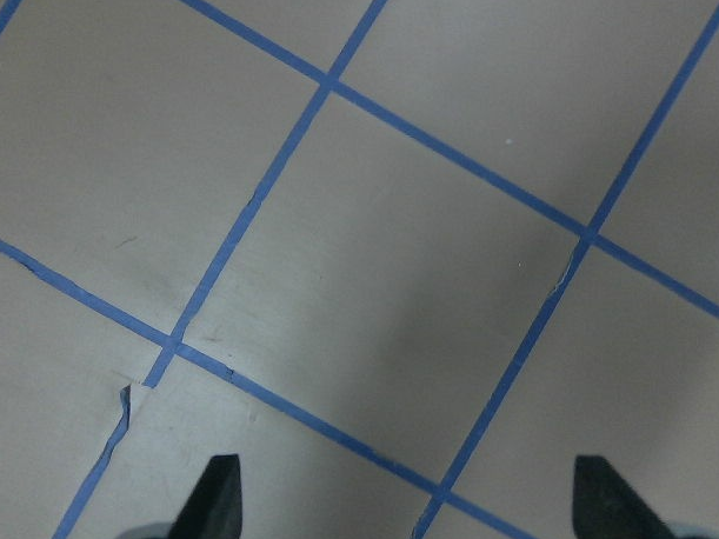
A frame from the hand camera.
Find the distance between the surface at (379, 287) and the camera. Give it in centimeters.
It's 44.4 cm away.
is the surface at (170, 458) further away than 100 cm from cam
No.
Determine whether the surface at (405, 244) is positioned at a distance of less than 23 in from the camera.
Yes.
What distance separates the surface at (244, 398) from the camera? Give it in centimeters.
44.5 cm.
